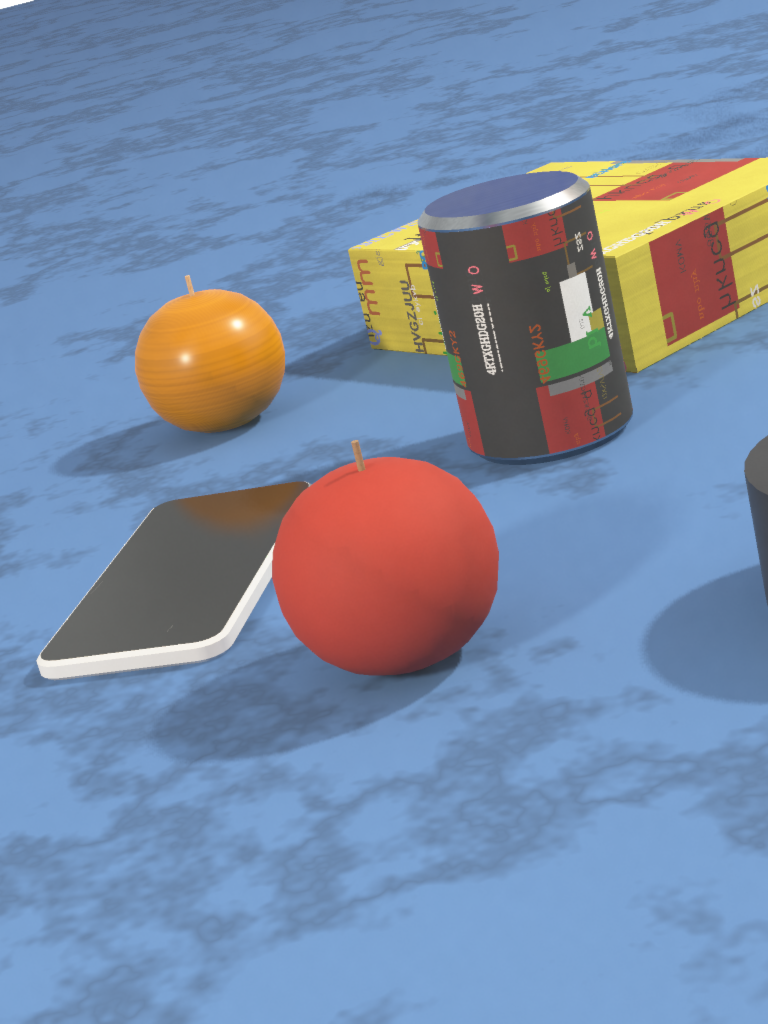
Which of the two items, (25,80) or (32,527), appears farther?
(25,80)

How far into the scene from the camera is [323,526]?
1.984 ft

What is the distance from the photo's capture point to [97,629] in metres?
0.71

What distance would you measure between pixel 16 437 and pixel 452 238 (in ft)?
1.15

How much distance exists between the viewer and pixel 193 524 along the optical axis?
0.80 m

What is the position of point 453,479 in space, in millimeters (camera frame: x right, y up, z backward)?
(23, 11, -625)

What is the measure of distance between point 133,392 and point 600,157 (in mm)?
471

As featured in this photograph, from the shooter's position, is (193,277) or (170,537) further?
(193,277)

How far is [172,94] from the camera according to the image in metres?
2.32

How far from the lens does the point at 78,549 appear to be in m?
0.83

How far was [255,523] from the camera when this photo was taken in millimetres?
783

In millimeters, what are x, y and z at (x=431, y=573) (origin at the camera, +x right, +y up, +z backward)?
(15, -20, -598)

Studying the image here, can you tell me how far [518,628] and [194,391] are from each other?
31.1 centimetres

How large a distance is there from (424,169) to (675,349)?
24.55 inches

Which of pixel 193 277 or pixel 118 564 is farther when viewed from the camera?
pixel 193 277

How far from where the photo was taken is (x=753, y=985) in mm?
437

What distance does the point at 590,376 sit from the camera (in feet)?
2.57
